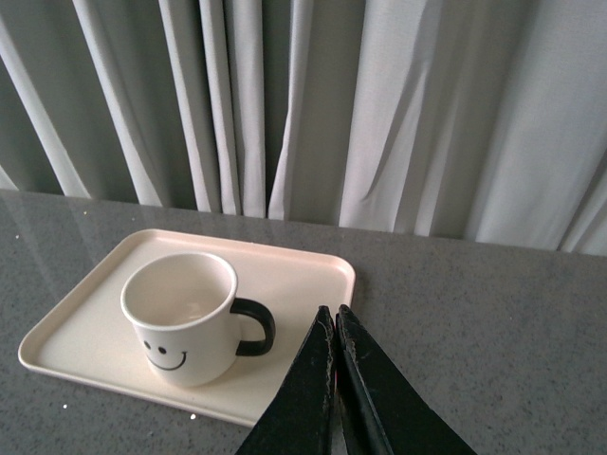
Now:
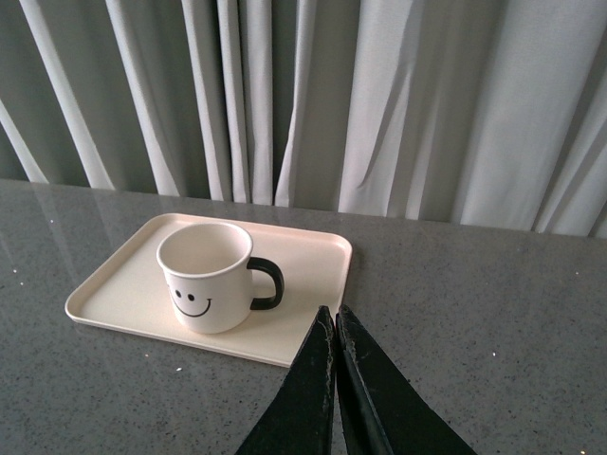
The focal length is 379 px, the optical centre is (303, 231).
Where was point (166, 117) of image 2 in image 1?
[144, 119]
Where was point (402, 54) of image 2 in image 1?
[417, 50]
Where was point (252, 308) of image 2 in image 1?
[239, 354]
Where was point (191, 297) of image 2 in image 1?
[162, 350]
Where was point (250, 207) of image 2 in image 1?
[241, 220]
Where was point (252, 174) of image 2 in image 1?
[243, 184]
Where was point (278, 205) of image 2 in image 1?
[272, 218]
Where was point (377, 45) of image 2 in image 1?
[387, 38]
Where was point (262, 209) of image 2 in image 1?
[254, 223]
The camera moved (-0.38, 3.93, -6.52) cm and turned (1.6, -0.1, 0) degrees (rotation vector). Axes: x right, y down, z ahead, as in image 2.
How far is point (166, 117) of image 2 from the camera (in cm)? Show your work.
In image 1: (144, 119)
Lens distortion: small
Corrected for the turn = (144, 119) rotated by (-1.6, 0.1, 0) degrees = (146, 130)
Shift in x = 146 − 166 = -20 px
Pixels from centre = 146 − 303 = -157 px
Depth = (focal length × move right − pixels from centre × move ahead) ÷ shift = (379 × (-0.38) − (-157) × (-6.52)) ÷ (-20) = (-144.02 − 1023.64) ÷ (-20) = -1167.66 ÷ (-20) = 58.4 cm
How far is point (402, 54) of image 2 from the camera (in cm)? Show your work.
In image 1: (417, 50)
Lens distortion: small
Corrected for the turn = (417, 50) rotated by (-1.6, 0.1, 0) degrees = (416, 63)
Shift in x = 416 − 402 = 14 px
Pixels from centre = 416 − 303 = 113 px
Depth = (focal length × move right − pixels from centre × move ahead) ÷ shift = (379 × (-0.38) − 113 × (-6.52)) ÷ 14 = (-144.02 − (-736.76)) ÷ 14 = 592.74 ÷ 14 = 42.3 cm
